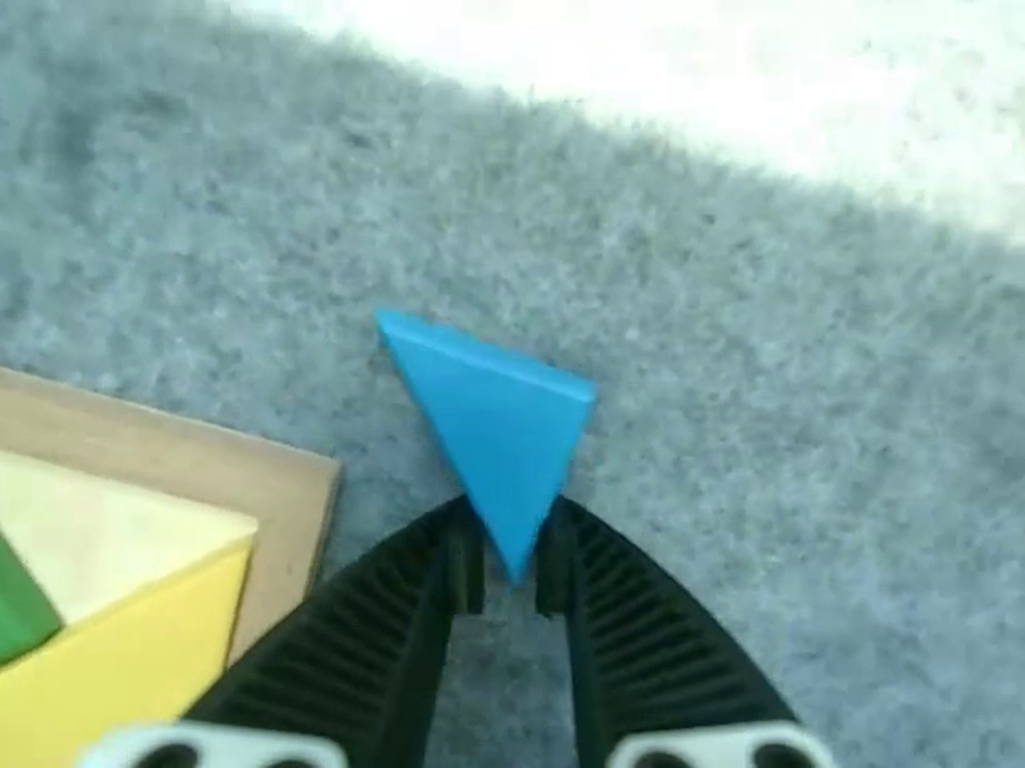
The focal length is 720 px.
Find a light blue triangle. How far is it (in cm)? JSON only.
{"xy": [487, 418], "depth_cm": 10.3}
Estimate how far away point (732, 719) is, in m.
0.08
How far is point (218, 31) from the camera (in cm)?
10.1
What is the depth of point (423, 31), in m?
0.10
